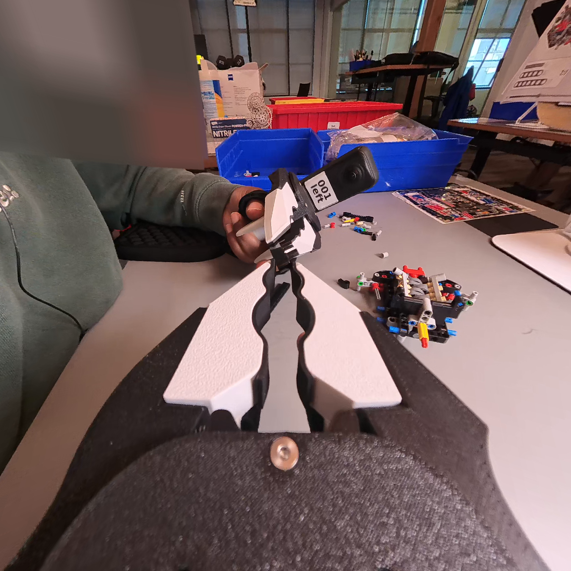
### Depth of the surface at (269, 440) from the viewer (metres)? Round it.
0.05 meters.

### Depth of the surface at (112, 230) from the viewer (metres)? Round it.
0.41 meters.

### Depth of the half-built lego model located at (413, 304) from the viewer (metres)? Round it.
0.22 meters.

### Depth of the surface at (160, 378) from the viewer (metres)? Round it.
0.07 meters.

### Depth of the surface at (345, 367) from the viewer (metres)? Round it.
0.07 meters.

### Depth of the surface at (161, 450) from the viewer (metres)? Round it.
0.05 meters.

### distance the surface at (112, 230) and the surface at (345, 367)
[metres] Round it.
0.48 meters.

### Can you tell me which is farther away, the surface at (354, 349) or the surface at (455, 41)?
The surface at (455, 41).

